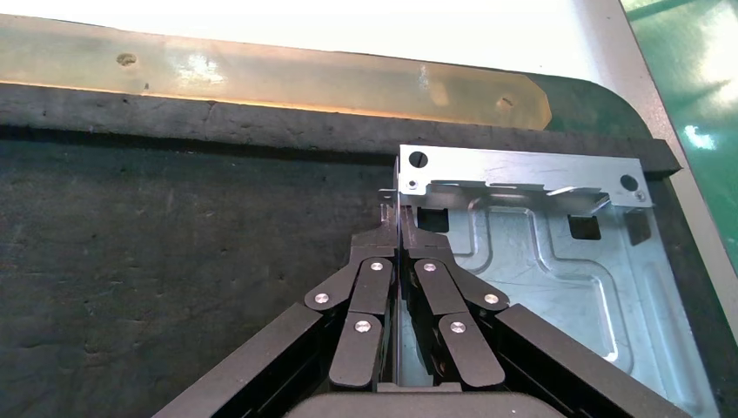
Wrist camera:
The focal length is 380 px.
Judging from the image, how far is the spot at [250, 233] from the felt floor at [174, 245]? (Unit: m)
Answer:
0.027 m
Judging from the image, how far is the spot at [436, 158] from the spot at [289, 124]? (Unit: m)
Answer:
0.063 m
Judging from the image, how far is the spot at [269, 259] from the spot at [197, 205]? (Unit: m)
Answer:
0.036 m
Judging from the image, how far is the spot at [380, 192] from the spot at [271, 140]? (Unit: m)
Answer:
0.050 m
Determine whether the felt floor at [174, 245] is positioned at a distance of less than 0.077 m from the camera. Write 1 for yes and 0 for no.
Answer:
0
